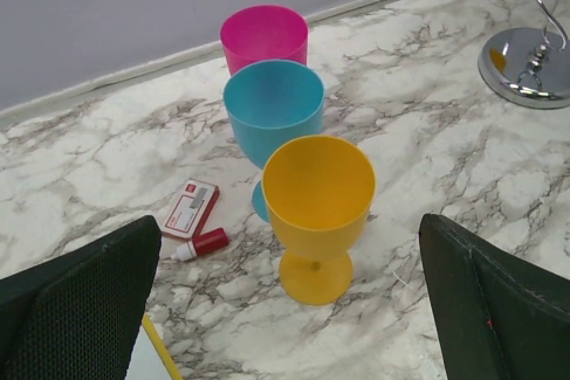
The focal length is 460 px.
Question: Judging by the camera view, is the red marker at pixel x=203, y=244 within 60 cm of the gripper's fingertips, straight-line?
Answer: Yes

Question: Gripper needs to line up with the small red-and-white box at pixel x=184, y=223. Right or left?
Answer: left

